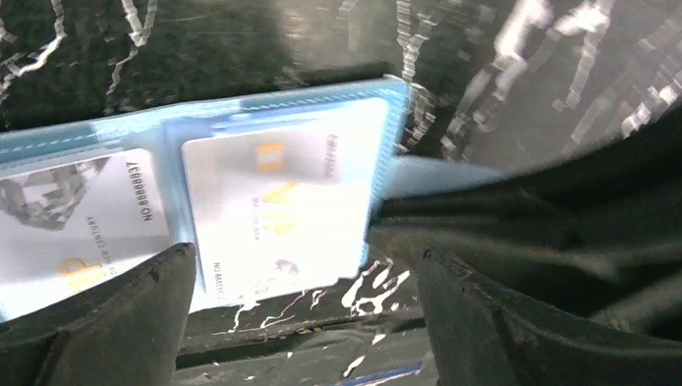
(1) Is the point at column 137, row 373 more than 200 millimeters from where the picture was taken? Return JSON.
Solution: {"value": false}
(2) Could you estimate how far the point at column 473, row 207 is from the camera? In millimeters, please. Roughly is fine. Return JSON.
Solution: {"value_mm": 170}
(3) Tell me: the point at column 423, row 323 or the point at column 348, row 7, which is nearer the camera? Return JSON.
Solution: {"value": "point at column 348, row 7"}
